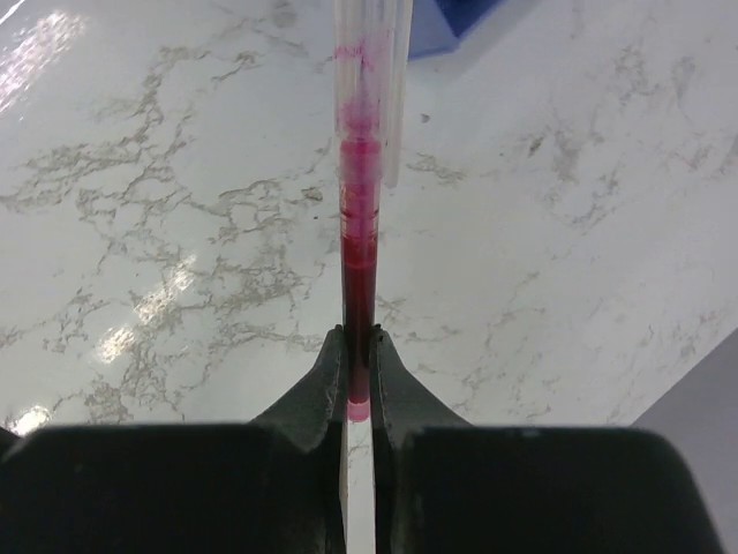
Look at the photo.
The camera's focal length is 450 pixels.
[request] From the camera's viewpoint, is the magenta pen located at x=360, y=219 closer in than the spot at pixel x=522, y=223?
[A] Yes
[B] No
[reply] [A] Yes
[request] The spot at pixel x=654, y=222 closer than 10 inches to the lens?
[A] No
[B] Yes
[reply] [A] No
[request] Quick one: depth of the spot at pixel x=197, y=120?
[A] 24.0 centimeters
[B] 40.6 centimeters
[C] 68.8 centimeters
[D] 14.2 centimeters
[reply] [A] 24.0 centimeters
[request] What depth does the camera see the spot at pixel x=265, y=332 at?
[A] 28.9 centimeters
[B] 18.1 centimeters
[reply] [A] 28.9 centimeters
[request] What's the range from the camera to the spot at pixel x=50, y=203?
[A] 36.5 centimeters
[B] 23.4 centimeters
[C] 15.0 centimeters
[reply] [B] 23.4 centimeters
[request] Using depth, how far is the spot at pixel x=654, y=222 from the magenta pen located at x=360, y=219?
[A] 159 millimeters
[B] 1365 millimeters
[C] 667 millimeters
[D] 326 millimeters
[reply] [D] 326 millimeters
